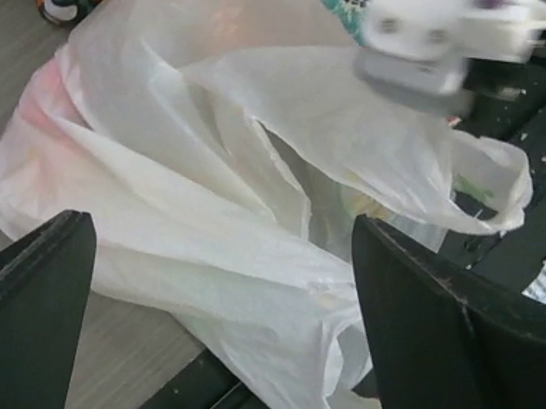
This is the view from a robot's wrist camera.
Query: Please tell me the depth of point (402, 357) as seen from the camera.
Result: ~11.0 cm
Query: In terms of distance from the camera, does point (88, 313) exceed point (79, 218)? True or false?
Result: true
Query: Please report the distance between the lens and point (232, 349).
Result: ~37.6 cm
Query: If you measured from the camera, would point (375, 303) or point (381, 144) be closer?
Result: point (375, 303)
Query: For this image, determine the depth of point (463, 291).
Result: ~9.3 cm
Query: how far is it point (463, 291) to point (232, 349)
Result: ~29.9 cm
